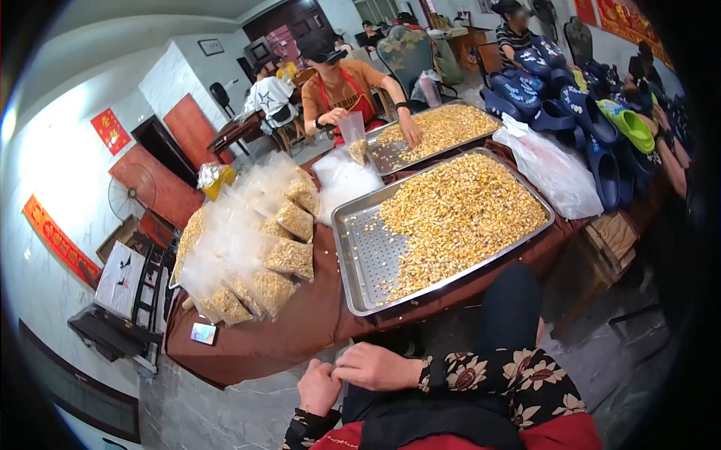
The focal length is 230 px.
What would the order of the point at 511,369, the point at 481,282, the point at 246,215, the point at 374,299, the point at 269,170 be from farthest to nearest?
the point at 269,170, the point at 246,215, the point at 374,299, the point at 481,282, the point at 511,369

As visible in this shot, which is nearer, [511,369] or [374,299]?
[511,369]

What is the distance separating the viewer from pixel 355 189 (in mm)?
853

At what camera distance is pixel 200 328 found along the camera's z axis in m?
0.68

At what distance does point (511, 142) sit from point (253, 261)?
97.1cm

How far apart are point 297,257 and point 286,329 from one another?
0.719 feet

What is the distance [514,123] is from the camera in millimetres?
702

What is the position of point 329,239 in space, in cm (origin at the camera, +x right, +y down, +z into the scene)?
(-7.2, 8.1, 74.7)

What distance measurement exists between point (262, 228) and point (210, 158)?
494.3 centimetres

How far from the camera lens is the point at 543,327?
1.976 feet

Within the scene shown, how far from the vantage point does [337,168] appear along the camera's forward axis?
102.9 centimetres

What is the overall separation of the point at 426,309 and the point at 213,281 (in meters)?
0.66

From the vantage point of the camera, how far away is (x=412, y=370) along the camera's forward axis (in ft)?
0.98

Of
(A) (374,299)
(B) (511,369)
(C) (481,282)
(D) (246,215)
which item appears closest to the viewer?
(B) (511,369)

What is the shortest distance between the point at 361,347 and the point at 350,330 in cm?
18.4

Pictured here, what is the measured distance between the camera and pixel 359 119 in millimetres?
891

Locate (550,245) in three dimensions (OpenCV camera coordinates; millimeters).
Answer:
(527, 83, 440)

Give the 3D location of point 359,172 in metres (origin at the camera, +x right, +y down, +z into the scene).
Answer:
(0.031, -0.169, 0.927)

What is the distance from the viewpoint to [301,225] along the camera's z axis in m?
0.75

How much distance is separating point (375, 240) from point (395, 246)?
0.07 m

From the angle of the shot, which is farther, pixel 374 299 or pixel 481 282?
pixel 374 299

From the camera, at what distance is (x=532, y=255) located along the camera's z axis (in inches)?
17.33

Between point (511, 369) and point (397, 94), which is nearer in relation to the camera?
point (511, 369)
